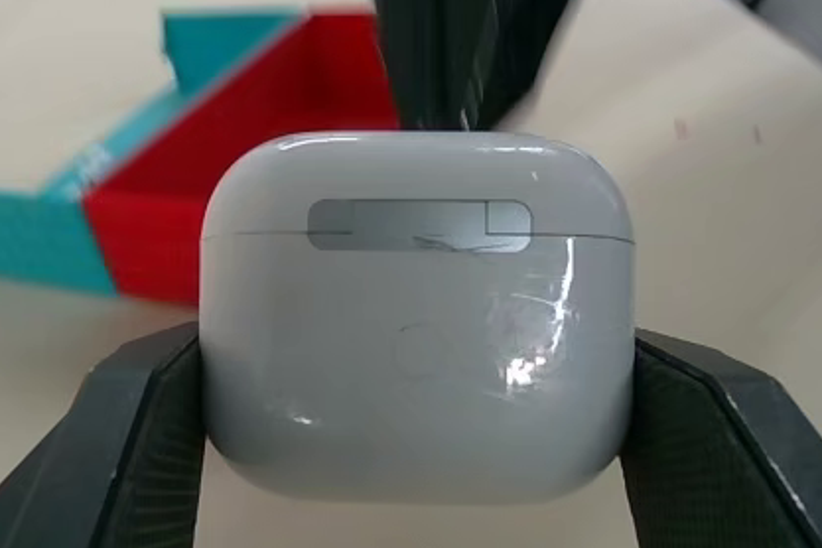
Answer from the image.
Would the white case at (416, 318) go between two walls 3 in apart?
Yes
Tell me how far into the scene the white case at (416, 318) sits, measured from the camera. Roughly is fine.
Approximately 9 cm
